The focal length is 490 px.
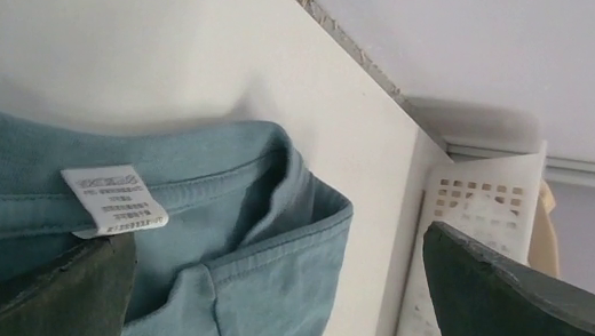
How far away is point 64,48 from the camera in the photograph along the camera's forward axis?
0.124 metres

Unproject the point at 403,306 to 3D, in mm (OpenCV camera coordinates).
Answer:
(106, 140, 496)

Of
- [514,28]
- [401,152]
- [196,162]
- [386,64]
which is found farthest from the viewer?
[401,152]

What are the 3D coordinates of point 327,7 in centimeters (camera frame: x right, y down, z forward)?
(1.5, -8.2, 25.3)

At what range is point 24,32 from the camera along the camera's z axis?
0.114 m

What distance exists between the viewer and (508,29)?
0.828 feet

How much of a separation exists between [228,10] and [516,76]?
0.697 ft

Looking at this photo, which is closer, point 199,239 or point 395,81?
point 199,239

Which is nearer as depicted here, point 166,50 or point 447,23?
point 166,50

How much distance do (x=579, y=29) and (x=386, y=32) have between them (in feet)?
0.311

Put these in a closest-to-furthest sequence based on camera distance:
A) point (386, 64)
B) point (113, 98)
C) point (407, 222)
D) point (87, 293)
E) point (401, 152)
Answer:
point (87, 293), point (113, 98), point (386, 64), point (401, 152), point (407, 222)

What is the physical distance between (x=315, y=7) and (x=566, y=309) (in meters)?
0.198

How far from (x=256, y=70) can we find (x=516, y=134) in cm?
33.1

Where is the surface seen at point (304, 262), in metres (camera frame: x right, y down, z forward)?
(0.003, 0.042, 0.220)

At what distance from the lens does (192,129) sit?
0.549ft

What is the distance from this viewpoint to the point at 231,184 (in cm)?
18.6

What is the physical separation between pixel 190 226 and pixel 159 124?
0.126ft

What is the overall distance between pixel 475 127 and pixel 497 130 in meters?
0.020

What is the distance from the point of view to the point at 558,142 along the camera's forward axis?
46.7 centimetres

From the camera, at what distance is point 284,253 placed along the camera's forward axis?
207 mm

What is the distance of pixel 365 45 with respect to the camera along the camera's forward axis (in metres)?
0.302

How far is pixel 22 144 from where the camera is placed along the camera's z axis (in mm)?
117

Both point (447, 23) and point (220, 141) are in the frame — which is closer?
point (220, 141)
